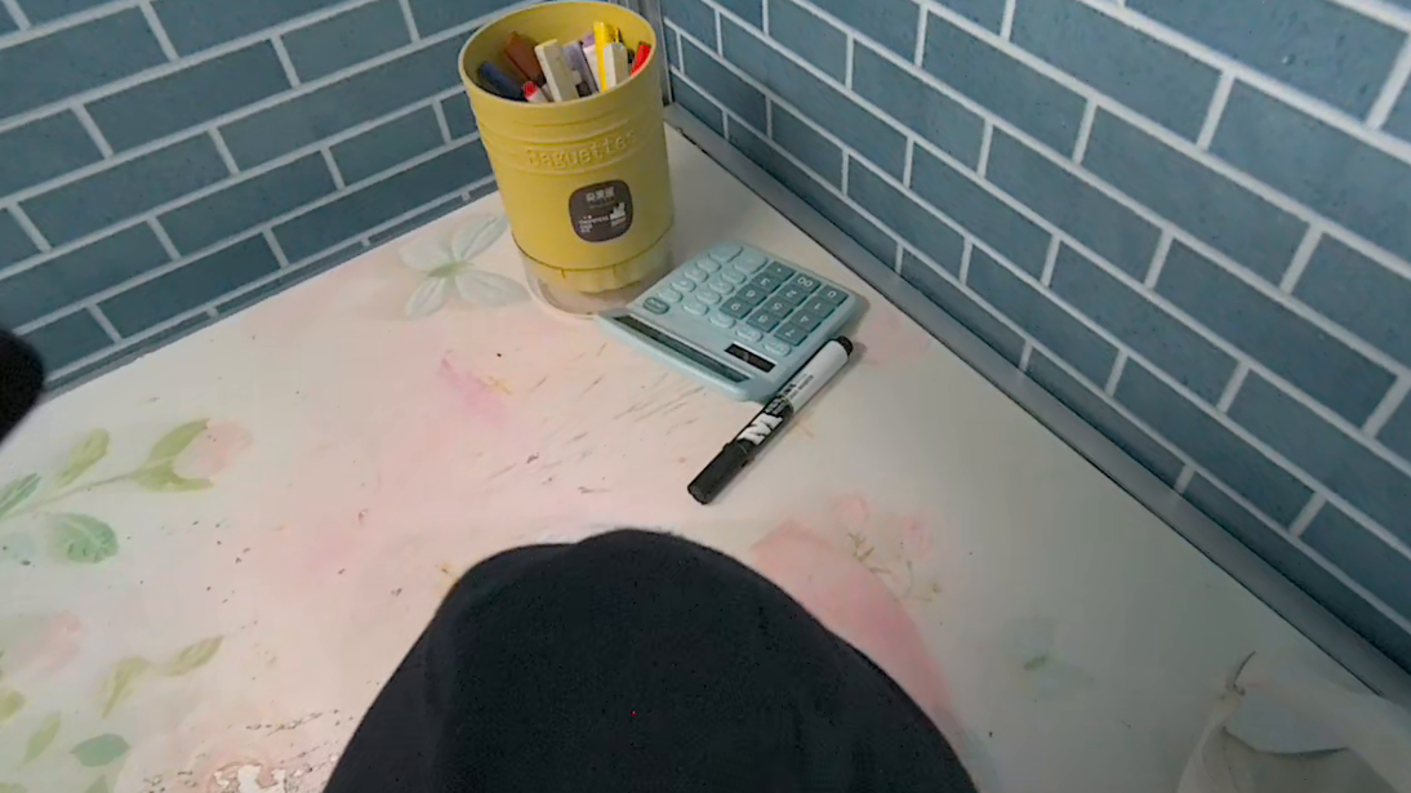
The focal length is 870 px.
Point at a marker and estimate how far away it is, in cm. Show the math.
Location: (826, 365)
Opposite edges: (694, 497), (849, 340)
Size in pixels = √((849 − 694)² + (497 − 340)²) = 221 px
Physical size ≈ 14.3 cm
Distance = focal length × physical size ÷ size in pixels = 870 × 14.3 ÷ 221 = 56.3 cm
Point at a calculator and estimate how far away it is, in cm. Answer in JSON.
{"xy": [731, 317], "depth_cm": 58.0}
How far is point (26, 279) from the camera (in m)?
0.594
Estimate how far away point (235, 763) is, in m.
0.429
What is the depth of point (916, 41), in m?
0.526
